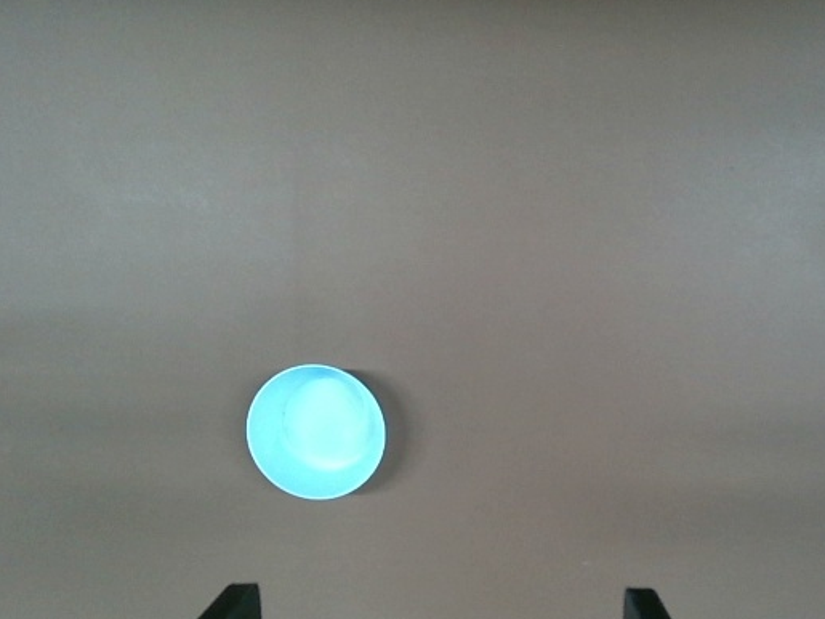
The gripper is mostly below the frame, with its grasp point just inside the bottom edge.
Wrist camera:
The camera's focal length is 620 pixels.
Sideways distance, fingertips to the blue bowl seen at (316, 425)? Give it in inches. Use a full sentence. The lateral shift required before the jaws line up with the blue bowl is 5.7 inches to the left.
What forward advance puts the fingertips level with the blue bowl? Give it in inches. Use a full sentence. Counting only the direction the gripper points, the blue bowl is ahead of the jaw tips by 16.2 inches.
